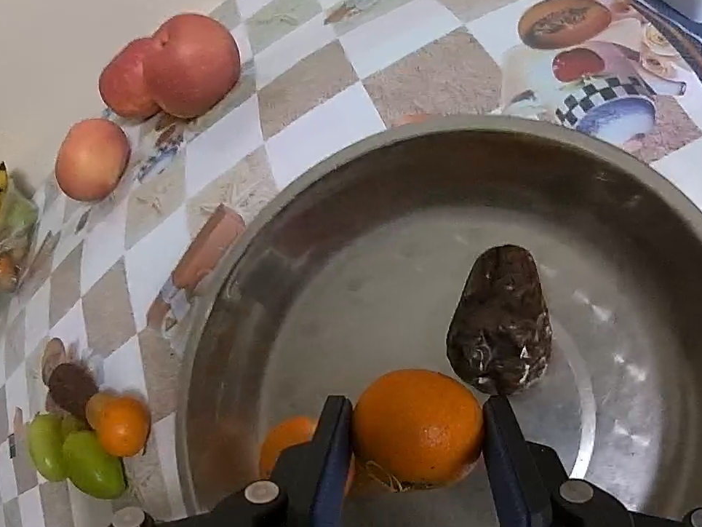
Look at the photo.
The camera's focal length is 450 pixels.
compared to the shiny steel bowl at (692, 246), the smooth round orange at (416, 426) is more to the left in this shot.
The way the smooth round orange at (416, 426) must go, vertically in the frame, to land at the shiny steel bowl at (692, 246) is up.
